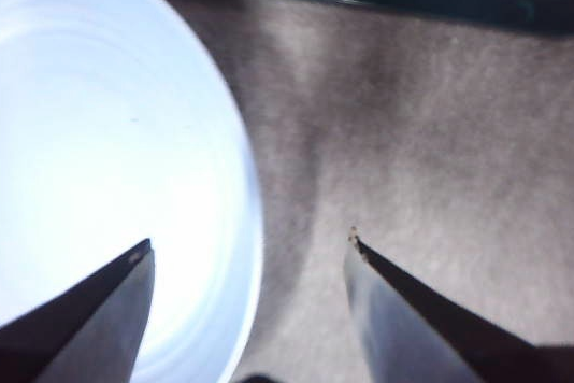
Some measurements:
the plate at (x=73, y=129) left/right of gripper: left
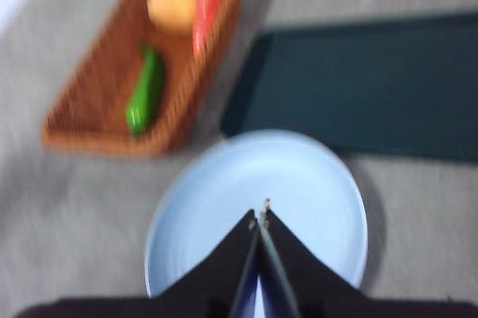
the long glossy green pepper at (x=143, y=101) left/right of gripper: left
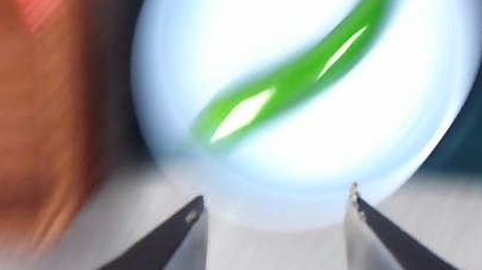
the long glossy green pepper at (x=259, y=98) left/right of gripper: left
